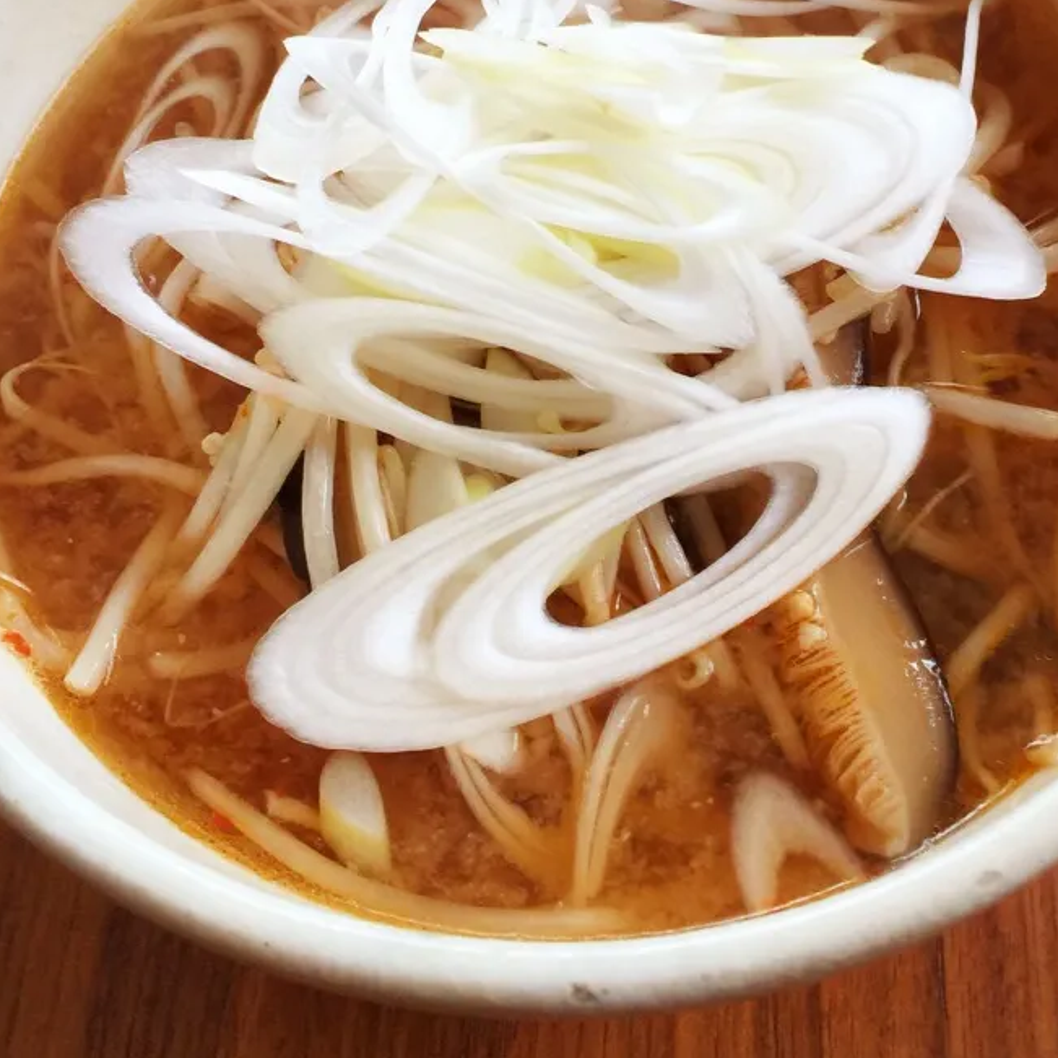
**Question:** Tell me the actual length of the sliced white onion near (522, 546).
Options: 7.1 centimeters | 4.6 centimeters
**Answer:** 7.1 centimeters

